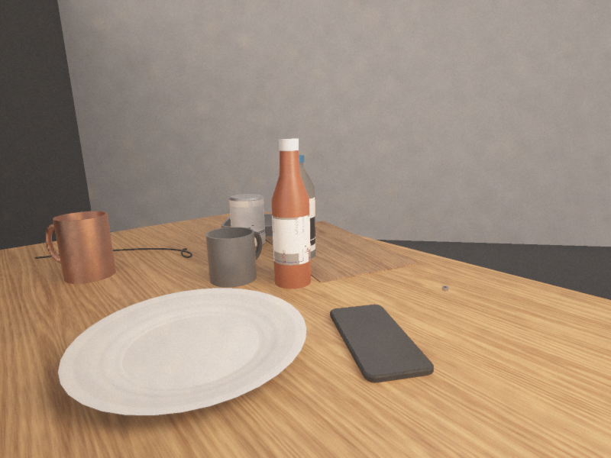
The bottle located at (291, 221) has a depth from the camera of 22 inches.
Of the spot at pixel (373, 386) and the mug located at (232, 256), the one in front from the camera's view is the spot at pixel (373, 386).
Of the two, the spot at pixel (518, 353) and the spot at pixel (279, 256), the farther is the spot at pixel (279, 256).
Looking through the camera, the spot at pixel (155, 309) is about 20 inches away.
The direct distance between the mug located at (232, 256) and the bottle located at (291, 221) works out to 4 inches.
